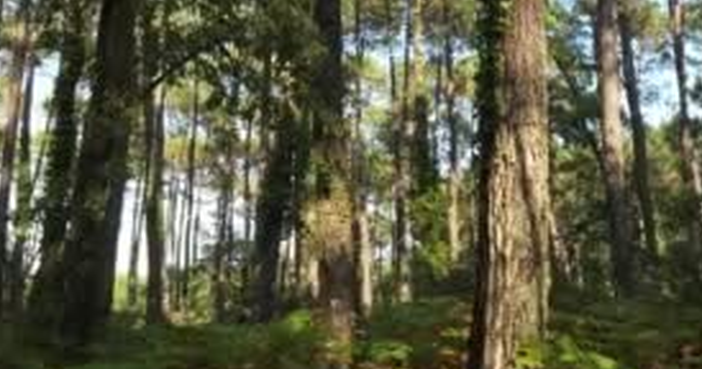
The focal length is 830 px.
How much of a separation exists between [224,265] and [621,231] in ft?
97.7

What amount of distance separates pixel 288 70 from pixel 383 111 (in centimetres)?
2689

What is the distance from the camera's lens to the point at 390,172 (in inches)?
1489

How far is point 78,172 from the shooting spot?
9203mm

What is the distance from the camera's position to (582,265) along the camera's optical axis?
23035 millimetres

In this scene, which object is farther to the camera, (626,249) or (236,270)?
(236,270)

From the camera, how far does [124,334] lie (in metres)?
9.52

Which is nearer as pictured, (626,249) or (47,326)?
(47,326)

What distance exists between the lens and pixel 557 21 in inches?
1001

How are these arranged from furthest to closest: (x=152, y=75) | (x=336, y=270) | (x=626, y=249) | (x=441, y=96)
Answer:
(x=441, y=96)
(x=626, y=249)
(x=152, y=75)
(x=336, y=270)

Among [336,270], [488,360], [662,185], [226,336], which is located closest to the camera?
[488,360]

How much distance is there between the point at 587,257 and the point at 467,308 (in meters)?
17.4

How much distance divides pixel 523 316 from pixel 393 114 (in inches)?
1061

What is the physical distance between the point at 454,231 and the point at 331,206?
16.7 m

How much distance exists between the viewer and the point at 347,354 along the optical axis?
6.45m

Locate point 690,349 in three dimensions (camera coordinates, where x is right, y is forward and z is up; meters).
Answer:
(2.69, 6.85, -1.30)

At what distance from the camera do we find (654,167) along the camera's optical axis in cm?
4386

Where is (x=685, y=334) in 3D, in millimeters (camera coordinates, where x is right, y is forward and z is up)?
(2599, 6717, -1153)

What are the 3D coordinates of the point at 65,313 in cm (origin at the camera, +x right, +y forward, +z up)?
(-325, 938, -146)

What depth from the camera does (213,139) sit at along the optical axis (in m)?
38.2

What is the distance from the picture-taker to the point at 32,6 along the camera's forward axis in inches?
862

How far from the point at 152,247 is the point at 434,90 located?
1608 centimetres

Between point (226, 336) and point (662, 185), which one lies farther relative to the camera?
point (662, 185)
